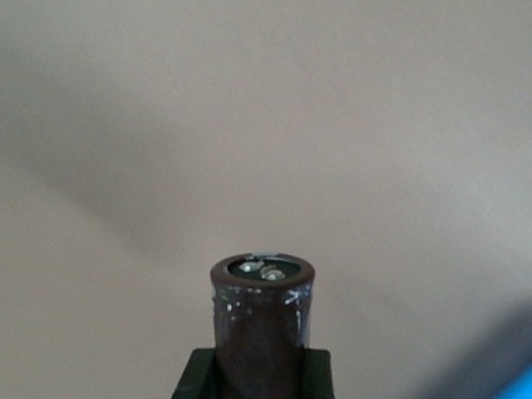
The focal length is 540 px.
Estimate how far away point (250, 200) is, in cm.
26.8
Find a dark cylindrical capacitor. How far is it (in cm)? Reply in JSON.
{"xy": [262, 291], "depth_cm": 14.5}
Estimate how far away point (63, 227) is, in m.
0.27
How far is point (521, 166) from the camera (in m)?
0.27
